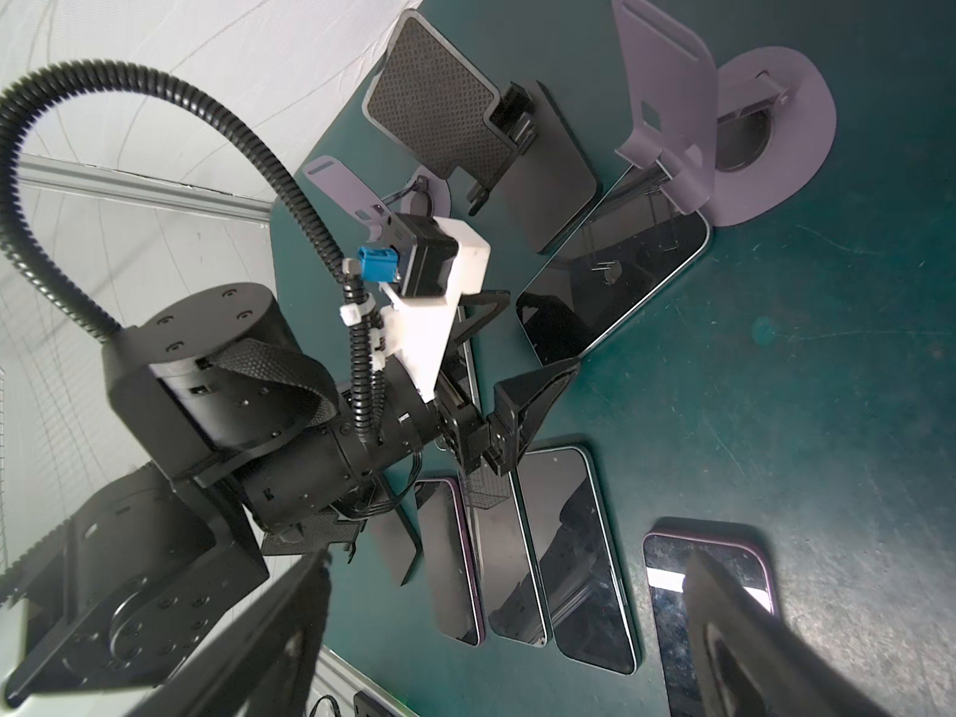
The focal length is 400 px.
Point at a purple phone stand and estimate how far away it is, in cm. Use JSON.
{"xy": [766, 91], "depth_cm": 20.7}
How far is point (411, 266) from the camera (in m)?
0.187
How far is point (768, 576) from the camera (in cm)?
21.7
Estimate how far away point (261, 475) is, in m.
0.207
